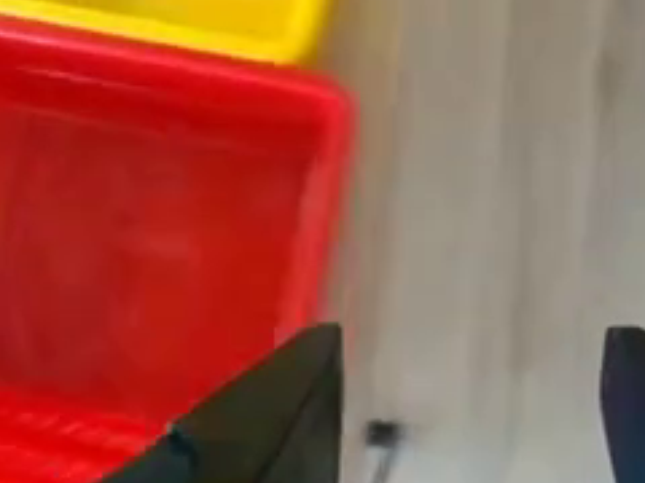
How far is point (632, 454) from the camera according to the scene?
0.305 feet

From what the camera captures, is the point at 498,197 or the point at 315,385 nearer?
the point at 315,385

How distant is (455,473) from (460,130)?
160mm

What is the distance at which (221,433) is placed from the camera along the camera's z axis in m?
0.076

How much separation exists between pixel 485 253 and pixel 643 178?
0.081 m

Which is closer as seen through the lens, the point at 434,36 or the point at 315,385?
the point at 315,385

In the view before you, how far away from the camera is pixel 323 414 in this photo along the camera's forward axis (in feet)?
0.291

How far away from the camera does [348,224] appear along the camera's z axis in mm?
413

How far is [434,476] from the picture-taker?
40.2 centimetres

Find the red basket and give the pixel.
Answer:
[1,250]

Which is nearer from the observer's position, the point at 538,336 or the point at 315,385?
the point at 315,385

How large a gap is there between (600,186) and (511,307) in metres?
0.069

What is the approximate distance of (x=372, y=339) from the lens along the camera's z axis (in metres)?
0.409

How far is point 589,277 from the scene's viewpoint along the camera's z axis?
0.391 m

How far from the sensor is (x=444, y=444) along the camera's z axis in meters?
0.402

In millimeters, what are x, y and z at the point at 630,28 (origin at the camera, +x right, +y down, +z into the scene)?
(144, -100, 393)

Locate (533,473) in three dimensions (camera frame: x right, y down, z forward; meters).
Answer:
(0.097, 0.107, 0.394)
